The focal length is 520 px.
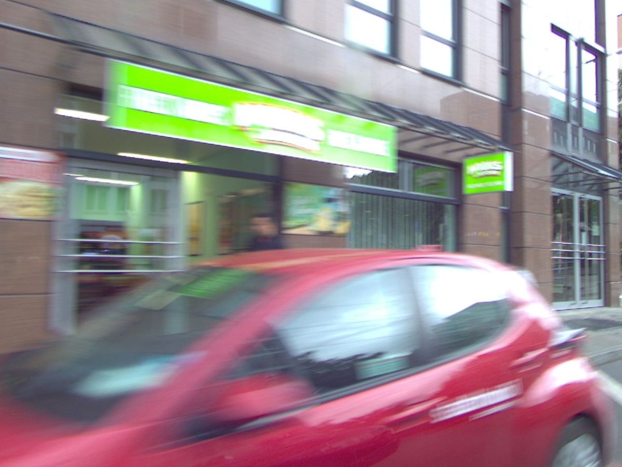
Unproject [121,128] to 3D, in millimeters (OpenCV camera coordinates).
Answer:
(-1730, -924, 4836)

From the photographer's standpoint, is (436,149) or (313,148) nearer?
(313,148)

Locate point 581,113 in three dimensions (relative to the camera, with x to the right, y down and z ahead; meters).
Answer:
(6.06, -2.58, 11.34)

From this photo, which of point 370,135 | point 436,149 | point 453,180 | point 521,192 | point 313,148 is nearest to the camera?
point 313,148

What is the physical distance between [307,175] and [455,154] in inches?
121

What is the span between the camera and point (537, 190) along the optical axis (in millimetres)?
9942

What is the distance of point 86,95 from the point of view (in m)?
5.39

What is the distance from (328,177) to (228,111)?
195cm

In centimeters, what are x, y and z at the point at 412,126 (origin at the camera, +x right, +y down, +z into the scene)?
(140, -141, 703)

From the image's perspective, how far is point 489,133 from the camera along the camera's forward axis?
338 inches

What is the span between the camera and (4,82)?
4.85 meters

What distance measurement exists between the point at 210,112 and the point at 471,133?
438 cm

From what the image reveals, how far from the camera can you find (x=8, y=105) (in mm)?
4859

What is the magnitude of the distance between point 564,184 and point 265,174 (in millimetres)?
7421

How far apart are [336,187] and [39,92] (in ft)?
11.9

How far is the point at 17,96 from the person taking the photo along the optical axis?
4903 mm

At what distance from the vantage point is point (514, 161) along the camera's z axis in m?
9.95

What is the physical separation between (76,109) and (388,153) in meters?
4.27

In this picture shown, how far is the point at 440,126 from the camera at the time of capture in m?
7.27

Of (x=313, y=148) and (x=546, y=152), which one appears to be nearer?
(x=313, y=148)

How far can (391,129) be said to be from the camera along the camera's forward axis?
6.78 meters

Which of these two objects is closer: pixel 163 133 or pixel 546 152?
pixel 163 133

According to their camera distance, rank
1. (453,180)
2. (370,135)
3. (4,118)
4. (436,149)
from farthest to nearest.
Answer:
1. (453,180)
2. (436,149)
3. (370,135)
4. (4,118)
